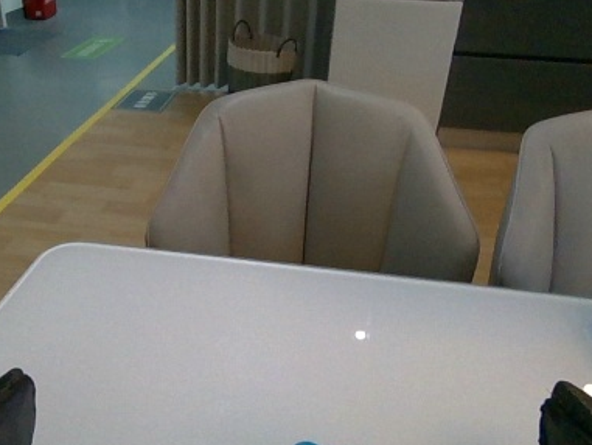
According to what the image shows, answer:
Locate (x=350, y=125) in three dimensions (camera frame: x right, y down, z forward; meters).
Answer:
(0.072, -0.131, 0.873)

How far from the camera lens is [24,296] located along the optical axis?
2.364 feet

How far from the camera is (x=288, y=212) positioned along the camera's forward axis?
906mm

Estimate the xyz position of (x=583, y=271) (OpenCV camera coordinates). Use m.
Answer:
(0.390, 0.069, 0.889)

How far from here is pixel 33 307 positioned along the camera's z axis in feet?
2.307

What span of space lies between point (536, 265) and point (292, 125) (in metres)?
0.381

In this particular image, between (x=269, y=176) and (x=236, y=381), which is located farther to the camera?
(x=269, y=176)

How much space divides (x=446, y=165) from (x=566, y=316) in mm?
246

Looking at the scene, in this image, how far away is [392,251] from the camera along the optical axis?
0.903 meters

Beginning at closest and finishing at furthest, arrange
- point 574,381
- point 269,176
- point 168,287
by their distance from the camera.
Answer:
1. point 574,381
2. point 168,287
3. point 269,176

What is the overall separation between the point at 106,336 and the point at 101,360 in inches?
1.62

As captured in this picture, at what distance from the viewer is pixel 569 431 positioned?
9.5 cm

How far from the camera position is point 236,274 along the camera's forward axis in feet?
2.684

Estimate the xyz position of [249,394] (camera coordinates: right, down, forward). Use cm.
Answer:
(-4.7, 17.1, 60.6)

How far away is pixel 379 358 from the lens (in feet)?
2.237

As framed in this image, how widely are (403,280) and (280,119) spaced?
0.906 feet

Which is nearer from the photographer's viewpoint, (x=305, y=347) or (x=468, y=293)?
(x=305, y=347)

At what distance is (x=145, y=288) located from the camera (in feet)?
2.516

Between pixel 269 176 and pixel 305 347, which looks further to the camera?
pixel 269 176

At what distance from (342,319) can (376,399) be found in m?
0.144

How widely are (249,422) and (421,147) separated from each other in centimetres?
46.0

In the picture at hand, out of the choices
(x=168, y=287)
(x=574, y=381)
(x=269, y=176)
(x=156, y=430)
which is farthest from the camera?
(x=269, y=176)

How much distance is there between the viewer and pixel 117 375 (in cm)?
61.2
